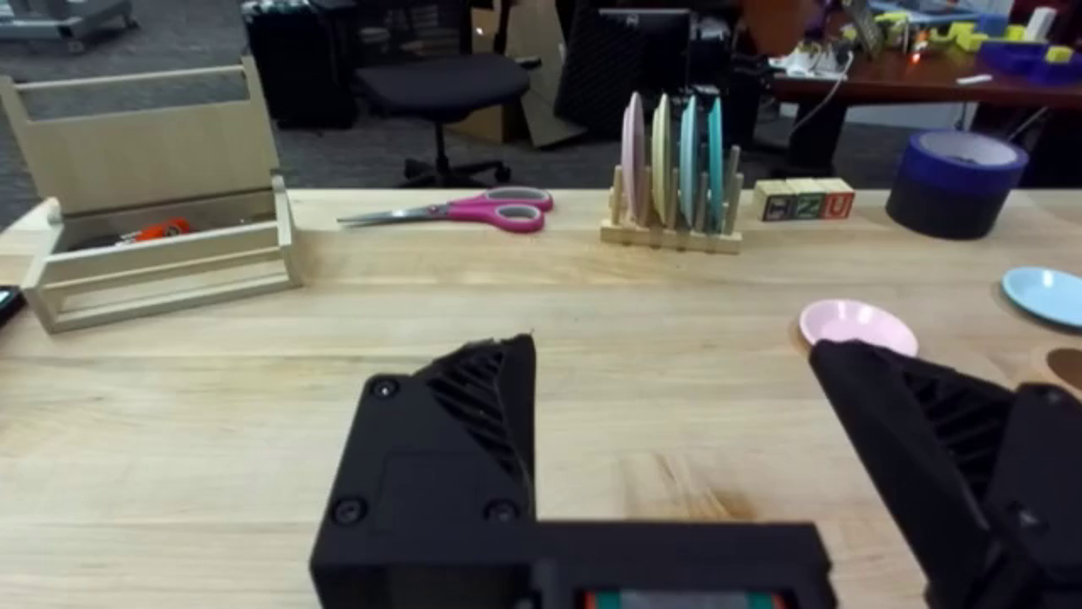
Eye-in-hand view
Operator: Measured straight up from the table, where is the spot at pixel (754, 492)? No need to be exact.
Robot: Its height is 0 centimeters.
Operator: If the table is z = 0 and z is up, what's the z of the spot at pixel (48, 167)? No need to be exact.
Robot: Its height is 8 centimeters.
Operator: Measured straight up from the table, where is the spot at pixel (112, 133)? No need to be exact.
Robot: Its height is 10 centimeters.
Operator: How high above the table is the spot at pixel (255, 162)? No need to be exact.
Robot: It's 6 centimeters up.
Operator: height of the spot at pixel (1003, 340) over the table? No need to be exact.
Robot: It's 0 centimeters up.
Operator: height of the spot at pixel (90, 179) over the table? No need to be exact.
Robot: It's 7 centimeters up.
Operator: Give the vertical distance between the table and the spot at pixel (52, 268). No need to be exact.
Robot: It's 4 centimeters up.
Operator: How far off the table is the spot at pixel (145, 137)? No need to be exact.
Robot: Its height is 10 centimeters.
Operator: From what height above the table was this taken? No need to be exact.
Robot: It's 29 centimeters up.
